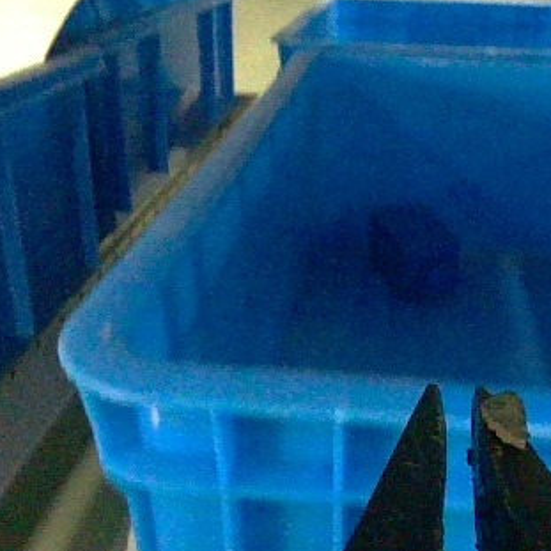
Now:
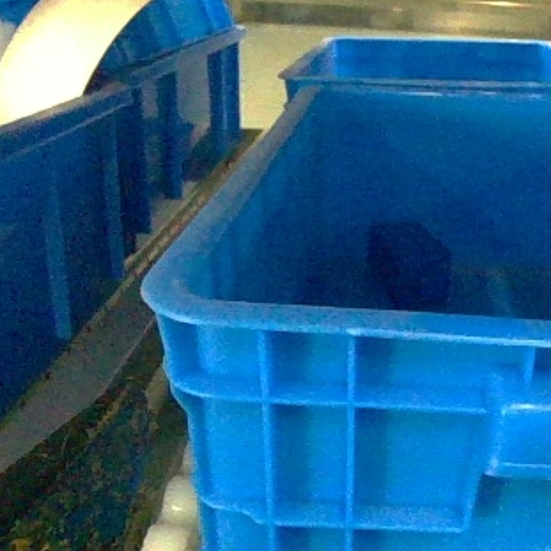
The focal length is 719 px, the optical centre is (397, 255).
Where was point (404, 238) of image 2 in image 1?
[408, 223]
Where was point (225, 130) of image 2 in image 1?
[218, 95]
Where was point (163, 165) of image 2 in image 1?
[145, 136]
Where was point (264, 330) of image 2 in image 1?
[221, 411]
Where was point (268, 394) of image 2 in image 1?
[228, 484]
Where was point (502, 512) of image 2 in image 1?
out of view
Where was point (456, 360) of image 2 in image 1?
hidden
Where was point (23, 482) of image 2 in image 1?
on the gripper
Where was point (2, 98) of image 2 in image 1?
out of view
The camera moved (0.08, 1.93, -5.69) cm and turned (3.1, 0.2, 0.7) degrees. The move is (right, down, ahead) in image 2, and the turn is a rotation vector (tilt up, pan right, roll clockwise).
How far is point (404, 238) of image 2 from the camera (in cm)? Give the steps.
Same point in image 1: (408, 223)
Lens distortion: small
Corrected for the turn = (408, 223) rotated by (-3.1, -0.2, -0.7) degrees = (405, 262)
Shift in y = 262 - 238 = 24 px
Pixels from centre = 262 - 255 = 7 px
Depth = (focal length * move down - pixels from centre * move ahead) / shift = (719 * 1.93 - 7 * (-5.69)) / 24 = (1387.67 - (-39.83)) / 24 = 1427.5 / 24 = 59.5 cm
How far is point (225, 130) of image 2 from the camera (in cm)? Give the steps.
Same point in image 1: (218, 95)
Lens distortion: small
Corrected for the turn = (218, 95) rotated by (-3.1, -0.2, -0.7) degrees = (216, 137)
Shift in x = 216 - 225 = -9 px, too small to triangulate
Depth by eye ≈ 94.0 cm
